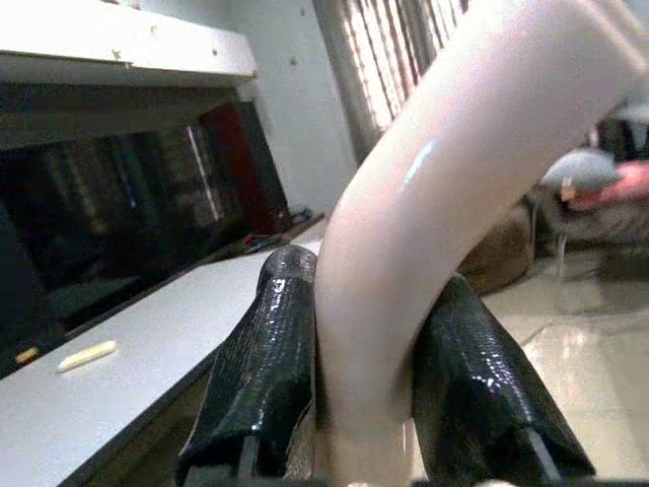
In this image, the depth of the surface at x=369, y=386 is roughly 7.0 cm.
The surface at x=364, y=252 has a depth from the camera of 6.4 cm.
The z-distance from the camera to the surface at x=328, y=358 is 7.0 cm.
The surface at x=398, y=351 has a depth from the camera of 6.8 cm.
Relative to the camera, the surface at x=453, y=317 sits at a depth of 6.4 cm.
